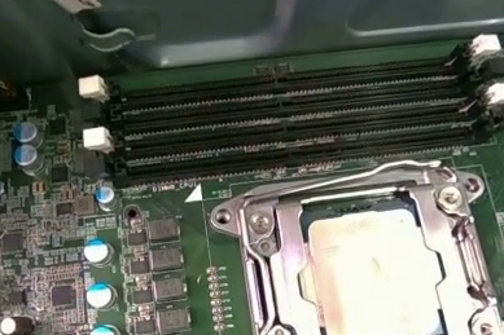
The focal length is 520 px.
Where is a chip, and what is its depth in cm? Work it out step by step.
Position in the image: (163, 258)
Edges: (151, 261), (181, 256)
Span in pixels = √((181 - 151)² + (261 - 256)²) = 30 px
Actual span ≈ 1.1 cm
Distance from the camera = focal length · actual span / span in pixels = 520 · 1.1 / 30 = 19.1 cm
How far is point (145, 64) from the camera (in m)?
0.202
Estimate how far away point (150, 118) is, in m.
0.192
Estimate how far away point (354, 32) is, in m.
0.200
